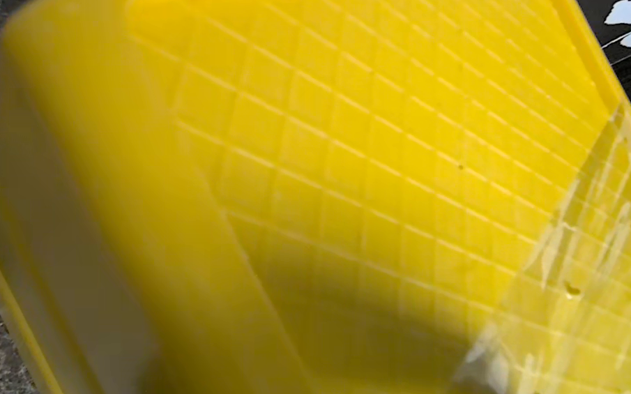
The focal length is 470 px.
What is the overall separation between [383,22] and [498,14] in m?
0.055

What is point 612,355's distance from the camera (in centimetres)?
13.4

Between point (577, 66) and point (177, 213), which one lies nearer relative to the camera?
point (177, 213)

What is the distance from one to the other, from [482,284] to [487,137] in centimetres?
3.8

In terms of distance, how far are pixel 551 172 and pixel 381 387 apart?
0.282 ft

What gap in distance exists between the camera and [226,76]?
84 millimetres

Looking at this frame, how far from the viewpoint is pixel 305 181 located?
0.293 ft

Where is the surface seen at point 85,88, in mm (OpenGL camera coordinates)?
(-34, 15, -67)

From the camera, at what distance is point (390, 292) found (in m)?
0.095

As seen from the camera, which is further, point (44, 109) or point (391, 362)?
point (391, 362)

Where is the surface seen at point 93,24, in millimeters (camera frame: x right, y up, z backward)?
(-34, 25, -69)

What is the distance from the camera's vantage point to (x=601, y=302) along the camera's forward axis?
0.449 feet

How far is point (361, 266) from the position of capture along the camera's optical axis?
0.304ft

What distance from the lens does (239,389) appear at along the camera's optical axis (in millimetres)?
68

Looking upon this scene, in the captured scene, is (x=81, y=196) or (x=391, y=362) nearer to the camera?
(x=81, y=196)

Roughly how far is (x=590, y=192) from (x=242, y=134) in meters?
0.120

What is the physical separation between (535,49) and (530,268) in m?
0.074

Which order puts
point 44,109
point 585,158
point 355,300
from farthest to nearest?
1. point 585,158
2. point 355,300
3. point 44,109

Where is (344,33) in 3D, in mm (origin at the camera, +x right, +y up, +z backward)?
(7, 35, -104)

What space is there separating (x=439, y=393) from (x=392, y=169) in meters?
0.043

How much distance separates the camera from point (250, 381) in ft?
0.225

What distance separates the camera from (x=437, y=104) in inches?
4.59

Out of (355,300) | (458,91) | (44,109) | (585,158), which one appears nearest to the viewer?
(44,109)
